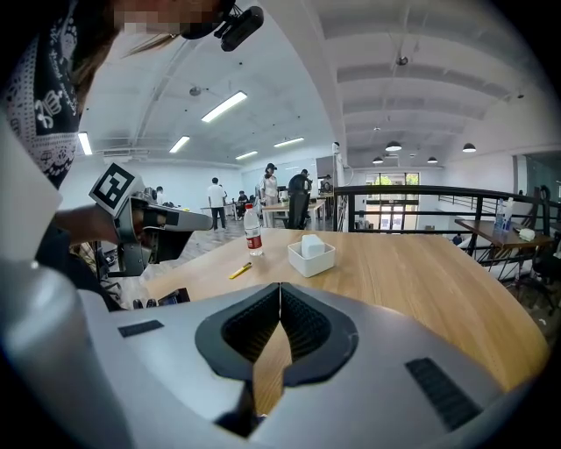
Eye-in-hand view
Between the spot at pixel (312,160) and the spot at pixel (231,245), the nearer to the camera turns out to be the spot at pixel (231,245).
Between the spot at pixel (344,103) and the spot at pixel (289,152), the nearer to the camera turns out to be the spot at pixel (344,103).
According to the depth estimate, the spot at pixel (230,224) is 4.7 m from the camera.
